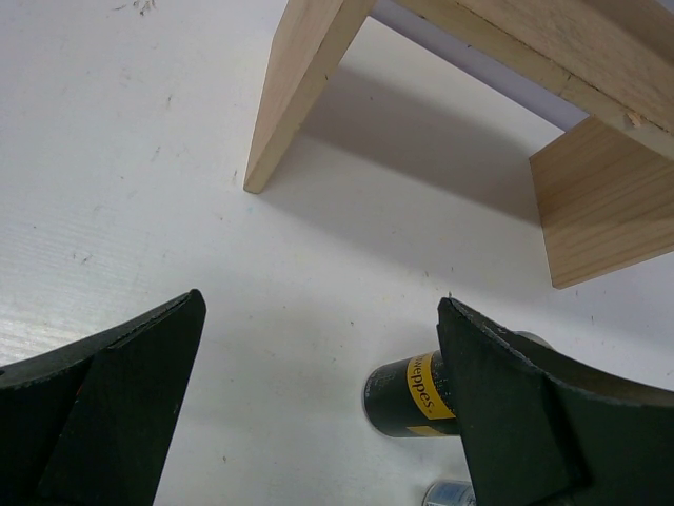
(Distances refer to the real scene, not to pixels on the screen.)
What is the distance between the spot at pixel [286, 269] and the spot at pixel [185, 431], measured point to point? 140 millimeters.
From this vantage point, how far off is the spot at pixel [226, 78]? 385 millimeters.
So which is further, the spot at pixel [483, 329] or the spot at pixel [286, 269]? The spot at pixel [286, 269].
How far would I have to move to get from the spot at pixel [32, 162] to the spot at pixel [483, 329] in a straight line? 314 millimeters.
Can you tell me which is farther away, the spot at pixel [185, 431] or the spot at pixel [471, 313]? The spot at pixel [185, 431].
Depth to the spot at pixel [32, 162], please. 282 millimeters.
